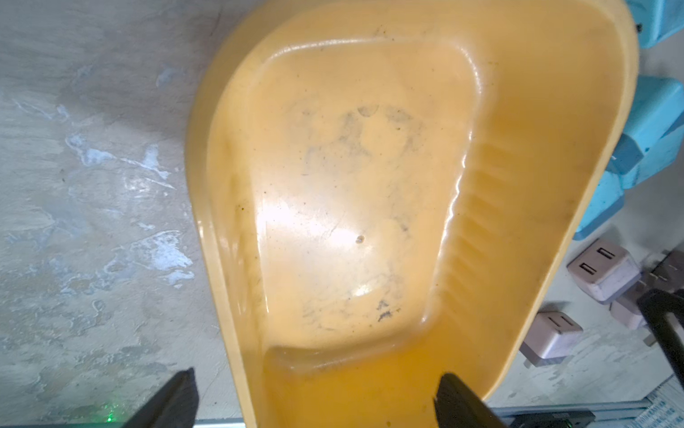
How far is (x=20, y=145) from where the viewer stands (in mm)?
118

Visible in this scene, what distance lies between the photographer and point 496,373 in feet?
0.647

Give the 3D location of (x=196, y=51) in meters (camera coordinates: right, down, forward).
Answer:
(-0.061, -0.063, 0.123)

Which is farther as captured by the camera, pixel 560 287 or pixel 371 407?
pixel 560 287

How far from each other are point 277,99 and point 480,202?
0.133 m

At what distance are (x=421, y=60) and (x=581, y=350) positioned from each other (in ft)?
1.410

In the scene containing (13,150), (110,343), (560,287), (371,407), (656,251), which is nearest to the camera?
(13,150)

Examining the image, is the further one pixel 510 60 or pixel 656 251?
pixel 656 251

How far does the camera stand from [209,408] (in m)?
0.227

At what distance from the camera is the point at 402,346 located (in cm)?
24.7

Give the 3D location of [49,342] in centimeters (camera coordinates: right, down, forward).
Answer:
(-16.9, 6.9, 16.1)

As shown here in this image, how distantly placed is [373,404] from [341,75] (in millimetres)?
206

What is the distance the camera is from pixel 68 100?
4.59 inches

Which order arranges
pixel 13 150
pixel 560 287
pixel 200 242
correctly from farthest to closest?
pixel 560 287 → pixel 13 150 → pixel 200 242

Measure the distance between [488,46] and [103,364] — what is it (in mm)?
276

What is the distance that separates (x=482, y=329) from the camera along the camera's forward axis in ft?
0.670

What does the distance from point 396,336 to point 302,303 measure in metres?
0.091

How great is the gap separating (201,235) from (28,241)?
11.7 cm

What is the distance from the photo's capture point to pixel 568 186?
143 mm

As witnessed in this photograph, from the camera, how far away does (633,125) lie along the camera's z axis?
173mm

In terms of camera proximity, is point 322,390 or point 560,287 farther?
point 560,287

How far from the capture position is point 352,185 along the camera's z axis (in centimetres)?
17.2

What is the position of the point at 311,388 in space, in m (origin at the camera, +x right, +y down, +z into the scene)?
(-0.023, 0.121, 0.221)
